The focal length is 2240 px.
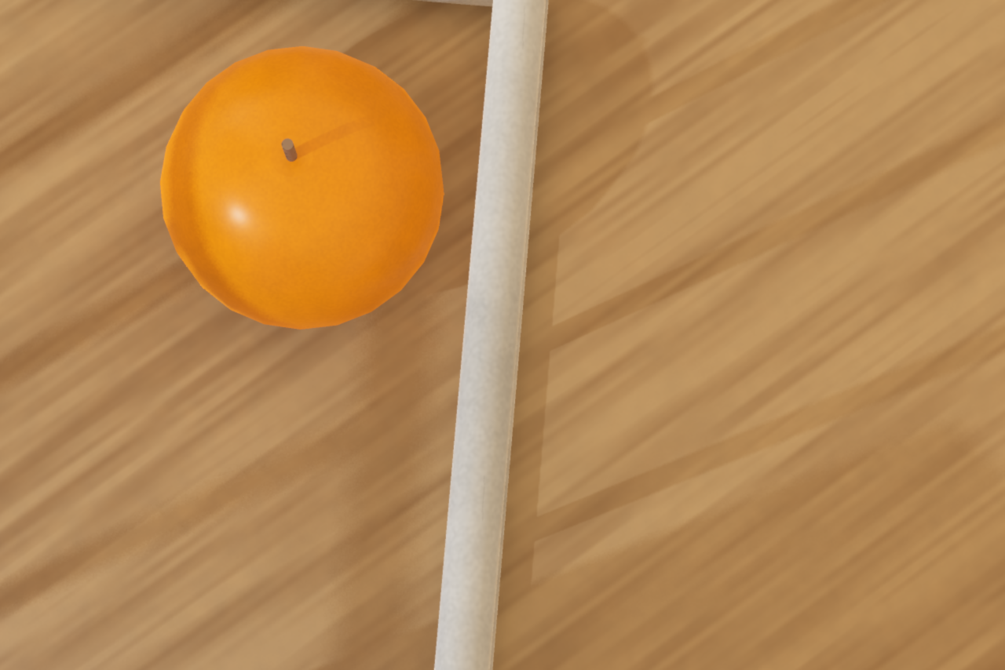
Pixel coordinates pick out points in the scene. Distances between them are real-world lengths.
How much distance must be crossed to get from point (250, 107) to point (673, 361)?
0.398 feet

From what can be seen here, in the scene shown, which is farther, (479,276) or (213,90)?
(213,90)

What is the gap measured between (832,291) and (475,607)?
0.798 ft

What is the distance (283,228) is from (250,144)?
20 millimetres

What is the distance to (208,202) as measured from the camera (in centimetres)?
49.0

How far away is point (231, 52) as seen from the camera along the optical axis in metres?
0.551

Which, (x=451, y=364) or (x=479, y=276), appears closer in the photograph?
(x=479, y=276)

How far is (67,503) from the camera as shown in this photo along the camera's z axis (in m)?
0.532

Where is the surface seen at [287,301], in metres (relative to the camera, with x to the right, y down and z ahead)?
(-0.048, -0.007, 0.497)

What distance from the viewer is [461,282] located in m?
0.542

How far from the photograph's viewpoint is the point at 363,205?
0.488 metres

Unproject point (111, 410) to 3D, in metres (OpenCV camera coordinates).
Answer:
(-0.093, 0.018, 0.536)

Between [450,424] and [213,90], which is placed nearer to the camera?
[213,90]

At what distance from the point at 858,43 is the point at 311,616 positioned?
193mm

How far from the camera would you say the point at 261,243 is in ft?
1.600

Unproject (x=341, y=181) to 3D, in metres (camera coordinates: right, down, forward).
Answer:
(-0.035, -0.033, 0.486)

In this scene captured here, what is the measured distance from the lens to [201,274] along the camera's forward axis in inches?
19.79

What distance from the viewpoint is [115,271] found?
542mm

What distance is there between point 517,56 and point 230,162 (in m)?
0.167

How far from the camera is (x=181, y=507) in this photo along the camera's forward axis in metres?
0.532

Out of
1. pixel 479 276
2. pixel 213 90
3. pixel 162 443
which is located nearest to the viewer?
pixel 479 276

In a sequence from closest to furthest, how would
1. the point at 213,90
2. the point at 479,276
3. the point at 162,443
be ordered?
the point at 479,276 → the point at 213,90 → the point at 162,443

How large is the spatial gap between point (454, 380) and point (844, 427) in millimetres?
94
